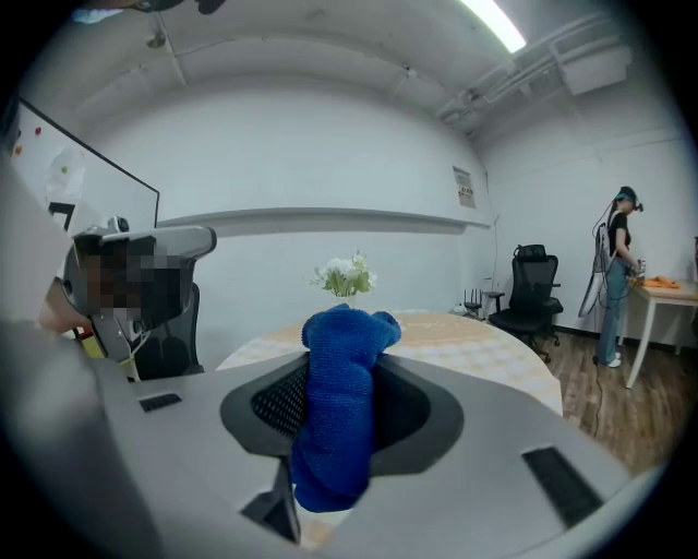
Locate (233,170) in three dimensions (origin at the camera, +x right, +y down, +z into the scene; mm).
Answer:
(-843, -773, 968)

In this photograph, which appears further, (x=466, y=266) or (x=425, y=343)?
(x=466, y=266)

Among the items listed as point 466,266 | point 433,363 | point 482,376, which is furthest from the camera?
point 466,266

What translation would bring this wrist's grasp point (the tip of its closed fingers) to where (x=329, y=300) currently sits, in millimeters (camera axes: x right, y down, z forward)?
(-134, 178, 1286)

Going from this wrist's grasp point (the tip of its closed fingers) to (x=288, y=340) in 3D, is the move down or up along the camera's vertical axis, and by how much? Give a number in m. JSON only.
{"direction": "down", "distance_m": 0.217}

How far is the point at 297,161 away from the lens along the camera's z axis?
1.118m

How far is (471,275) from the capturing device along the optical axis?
1.964m

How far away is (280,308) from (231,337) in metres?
0.484

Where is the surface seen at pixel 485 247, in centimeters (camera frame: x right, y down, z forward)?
(206.9, -39.4, 198.7)

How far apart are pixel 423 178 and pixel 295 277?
1.652m

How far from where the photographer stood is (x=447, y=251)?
184.4cm

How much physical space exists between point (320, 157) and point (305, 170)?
0.180 metres

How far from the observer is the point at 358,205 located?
129.0 centimetres

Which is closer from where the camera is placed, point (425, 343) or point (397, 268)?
point (425, 343)

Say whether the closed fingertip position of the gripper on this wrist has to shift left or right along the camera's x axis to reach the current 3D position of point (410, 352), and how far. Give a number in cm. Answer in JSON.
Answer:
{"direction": "right", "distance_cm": 20.9}

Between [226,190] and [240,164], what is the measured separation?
236 mm

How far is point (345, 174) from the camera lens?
49.14 inches

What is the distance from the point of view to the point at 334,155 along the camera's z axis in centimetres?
121.1

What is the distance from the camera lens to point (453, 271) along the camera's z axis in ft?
6.177

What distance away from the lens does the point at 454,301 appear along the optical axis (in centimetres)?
191.1

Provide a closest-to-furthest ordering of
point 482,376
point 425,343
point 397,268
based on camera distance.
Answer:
1. point 482,376
2. point 425,343
3. point 397,268

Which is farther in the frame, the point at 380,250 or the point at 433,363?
the point at 380,250

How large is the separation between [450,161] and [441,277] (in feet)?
5.102

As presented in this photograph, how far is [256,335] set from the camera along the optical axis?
1.194 metres

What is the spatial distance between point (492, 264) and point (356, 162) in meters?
2.427

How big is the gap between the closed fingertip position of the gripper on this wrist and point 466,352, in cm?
51.1

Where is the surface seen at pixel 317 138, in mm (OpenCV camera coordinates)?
(-242, -1161, 1158)
